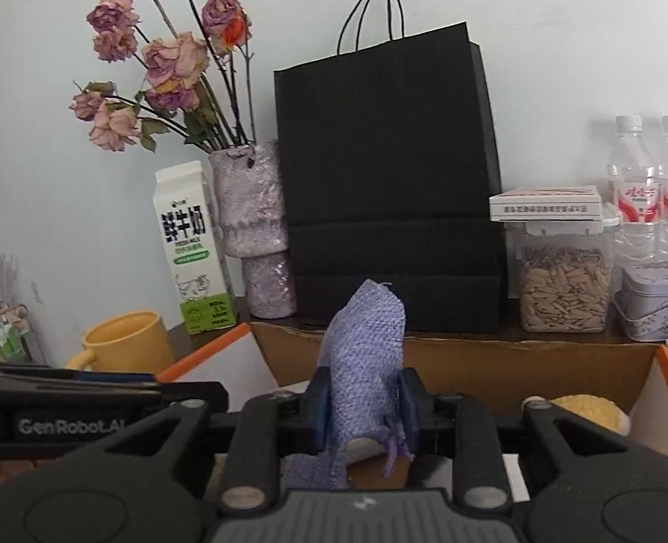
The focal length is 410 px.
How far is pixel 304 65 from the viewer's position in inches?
17.87

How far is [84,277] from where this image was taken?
41.25 inches

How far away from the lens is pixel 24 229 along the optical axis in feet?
4.071

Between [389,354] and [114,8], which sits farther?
[114,8]

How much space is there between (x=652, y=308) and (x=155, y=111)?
0.681 meters

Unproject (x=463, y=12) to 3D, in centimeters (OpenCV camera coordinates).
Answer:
(15.9, -33.4, 43.2)

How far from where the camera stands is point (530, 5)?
388 mm

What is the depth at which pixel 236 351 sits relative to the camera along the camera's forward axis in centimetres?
33.8

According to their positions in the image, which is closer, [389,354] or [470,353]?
[389,354]

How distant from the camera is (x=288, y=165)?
0.491 meters

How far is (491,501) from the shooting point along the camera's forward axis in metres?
0.052

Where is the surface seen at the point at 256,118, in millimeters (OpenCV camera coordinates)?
(-126, -242, 614)

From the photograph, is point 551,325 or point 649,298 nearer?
point 649,298

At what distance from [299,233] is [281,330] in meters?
0.194

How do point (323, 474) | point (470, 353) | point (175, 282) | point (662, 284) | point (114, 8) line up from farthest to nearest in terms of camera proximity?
point (175, 282) → point (114, 8) → point (662, 284) → point (470, 353) → point (323, 474)

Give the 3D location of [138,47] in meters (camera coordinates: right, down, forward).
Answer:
(-0.369, -0.413, 0.617)

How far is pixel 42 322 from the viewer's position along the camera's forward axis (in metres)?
1.367

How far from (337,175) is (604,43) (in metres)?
0.374

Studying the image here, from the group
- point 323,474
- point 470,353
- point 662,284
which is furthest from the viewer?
point 662,284

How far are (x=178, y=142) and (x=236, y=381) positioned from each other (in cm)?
54.9

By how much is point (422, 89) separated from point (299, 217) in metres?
0.213

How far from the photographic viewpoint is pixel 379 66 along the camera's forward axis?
40.9 cm

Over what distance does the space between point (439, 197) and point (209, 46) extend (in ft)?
1.047
